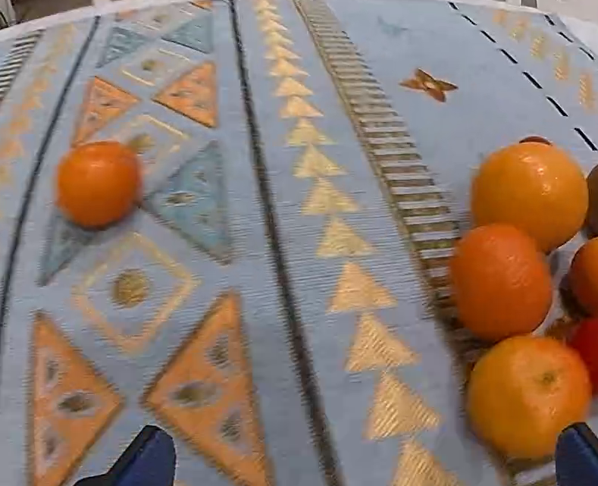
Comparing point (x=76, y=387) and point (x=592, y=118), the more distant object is point (x=592, y=118).
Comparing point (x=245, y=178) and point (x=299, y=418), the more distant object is point (x=245, y=178).
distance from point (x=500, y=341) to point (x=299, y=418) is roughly 0.079 m
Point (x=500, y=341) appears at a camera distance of 0.158 m.
